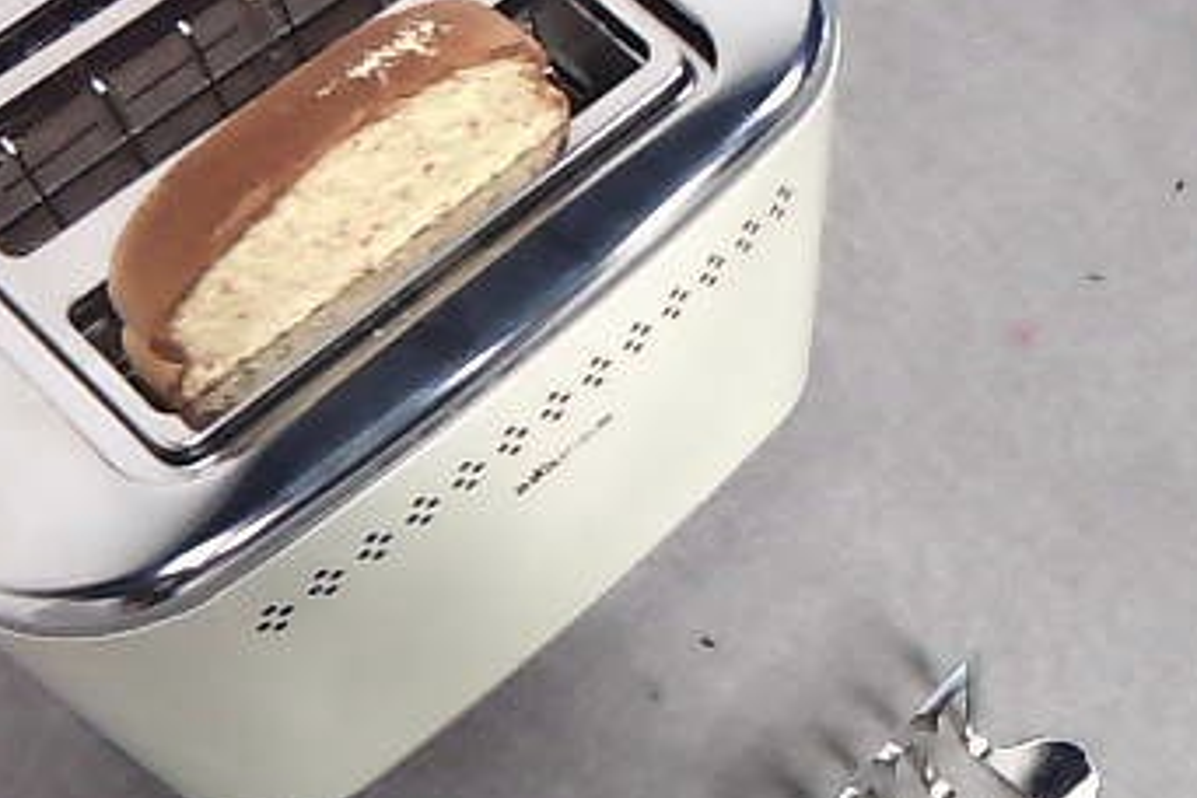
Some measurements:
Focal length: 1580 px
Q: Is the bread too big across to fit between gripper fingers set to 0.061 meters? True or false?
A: False.
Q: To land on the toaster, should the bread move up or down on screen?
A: Down.
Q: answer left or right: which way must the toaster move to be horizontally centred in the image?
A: Right.
